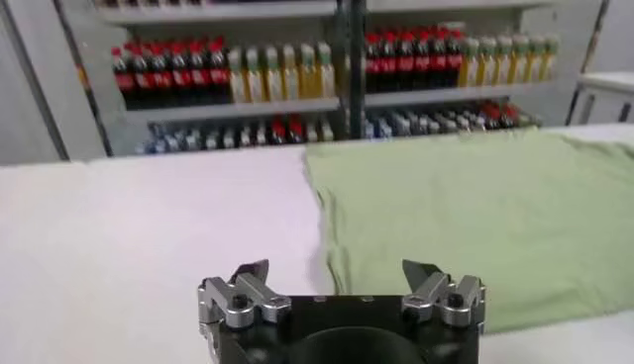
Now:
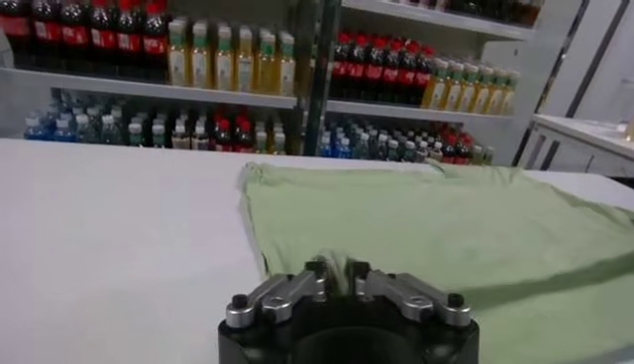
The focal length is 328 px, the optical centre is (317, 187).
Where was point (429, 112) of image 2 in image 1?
[467, 91]
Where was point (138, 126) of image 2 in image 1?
[212, 141]
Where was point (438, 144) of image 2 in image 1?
[480, 120]
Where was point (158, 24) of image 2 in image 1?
[219, 57]
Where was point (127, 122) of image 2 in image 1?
[204, 139]
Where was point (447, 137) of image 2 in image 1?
[489, 112]
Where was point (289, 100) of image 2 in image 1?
[332, 101]
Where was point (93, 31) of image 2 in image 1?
[174, 73]
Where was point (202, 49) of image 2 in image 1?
[255, 71]
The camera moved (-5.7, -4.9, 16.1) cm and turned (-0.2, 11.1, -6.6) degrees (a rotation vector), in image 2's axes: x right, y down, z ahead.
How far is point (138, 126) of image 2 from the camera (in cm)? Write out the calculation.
In image 1: (212, 141)
Lens distortion: small
Without the rotation = (212, 141) rotated by (0.2, -11.1, 6.6) degrees = (143, 119)
Disparity in y = 119 − 126 = -7 px, too small to triangulate
Estimated depth ≈ 112.3 cm
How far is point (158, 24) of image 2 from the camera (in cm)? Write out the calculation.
In image 1: (219, 57)
Lens distortion: small
Without the rotation = (219, 57) rotated by (0.2, -11.1, 6.6) degrees = (162, 30)
Disparity in y = 30 − 24 = 6 px, too small to triangulate
Estimated depth ≈ 101.0 cm
